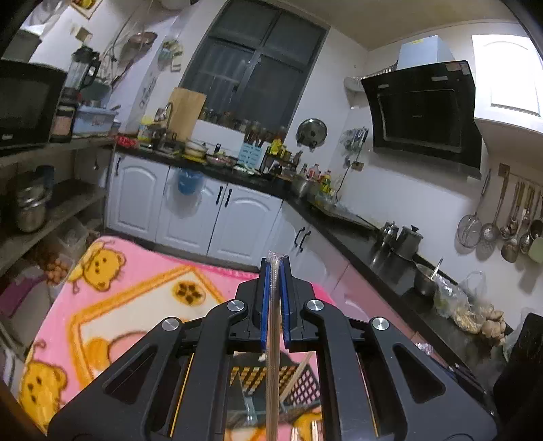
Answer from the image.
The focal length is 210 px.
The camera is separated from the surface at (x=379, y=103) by 117.1 centimetres.
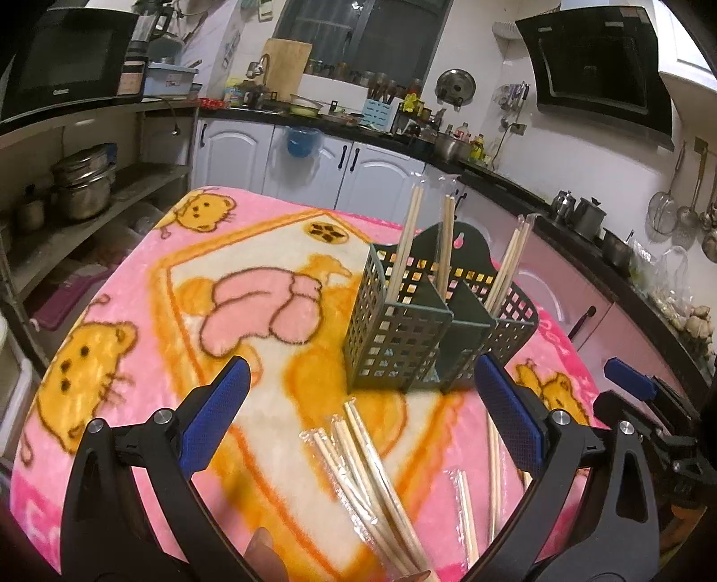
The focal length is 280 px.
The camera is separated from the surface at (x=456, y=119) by 168.4 centimetres.
